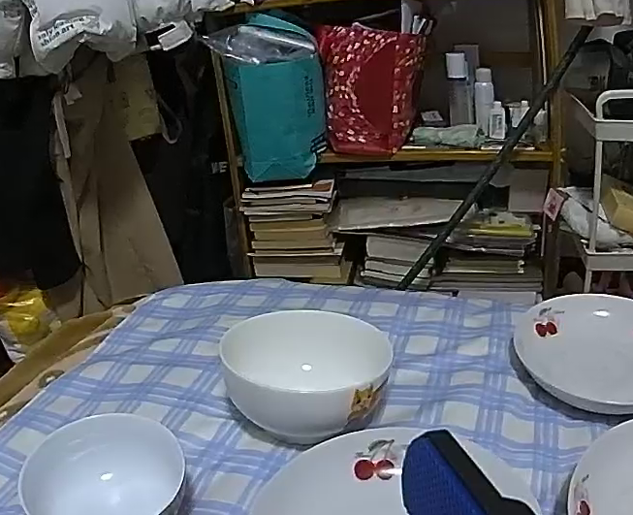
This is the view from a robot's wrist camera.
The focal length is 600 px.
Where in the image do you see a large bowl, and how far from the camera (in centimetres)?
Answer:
(304, 374), 49.8 cm
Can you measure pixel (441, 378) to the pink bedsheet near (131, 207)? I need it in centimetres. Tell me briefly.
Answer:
This photo doesn't show any pink bedsheet.
